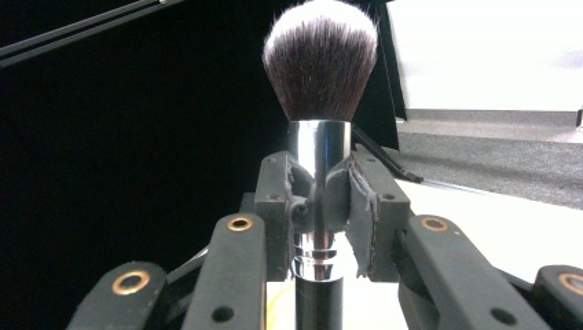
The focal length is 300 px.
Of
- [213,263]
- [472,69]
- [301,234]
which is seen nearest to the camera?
[213,263]

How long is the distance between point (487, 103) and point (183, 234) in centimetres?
152.5

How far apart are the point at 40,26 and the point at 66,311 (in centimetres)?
83.3

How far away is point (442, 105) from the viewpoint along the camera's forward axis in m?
1.636

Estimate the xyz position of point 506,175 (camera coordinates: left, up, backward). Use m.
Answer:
(-0.880, -0.044, -1.211)

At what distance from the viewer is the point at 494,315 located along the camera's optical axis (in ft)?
0.156

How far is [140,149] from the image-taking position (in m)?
0.975

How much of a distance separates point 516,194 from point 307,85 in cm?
134.0

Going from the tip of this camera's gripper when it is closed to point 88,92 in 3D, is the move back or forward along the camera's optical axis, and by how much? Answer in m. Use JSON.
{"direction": "forward", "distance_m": 0.740}

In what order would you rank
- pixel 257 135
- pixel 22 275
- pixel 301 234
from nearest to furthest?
1. pixel 301 234
2. pixel 22 275
3. pixel 257 135

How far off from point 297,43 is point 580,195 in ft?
4.514

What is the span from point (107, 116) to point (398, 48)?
1453mm

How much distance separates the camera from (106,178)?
933mm

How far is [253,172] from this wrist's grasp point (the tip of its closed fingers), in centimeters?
116.1

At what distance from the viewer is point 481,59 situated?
138.6cm

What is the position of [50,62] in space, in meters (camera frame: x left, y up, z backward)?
(0.633, 0.268, -0.780)

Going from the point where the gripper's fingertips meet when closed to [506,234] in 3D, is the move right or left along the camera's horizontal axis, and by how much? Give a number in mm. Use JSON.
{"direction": "right", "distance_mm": 215}

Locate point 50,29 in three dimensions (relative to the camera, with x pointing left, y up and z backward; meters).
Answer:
(0.628, 0.353, -0.775)

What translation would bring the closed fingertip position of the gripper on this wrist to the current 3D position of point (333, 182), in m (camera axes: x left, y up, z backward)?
(-0.004, 0.001, 0.023)

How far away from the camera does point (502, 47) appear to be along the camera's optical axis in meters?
1.304

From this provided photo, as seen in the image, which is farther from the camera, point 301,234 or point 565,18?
point 565,18

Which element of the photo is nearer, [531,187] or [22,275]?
[22,275]

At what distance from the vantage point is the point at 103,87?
2.856 ft

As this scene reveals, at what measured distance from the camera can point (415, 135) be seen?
5.462 ft

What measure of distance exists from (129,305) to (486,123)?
1.801 m

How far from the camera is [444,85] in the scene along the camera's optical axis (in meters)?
1.575
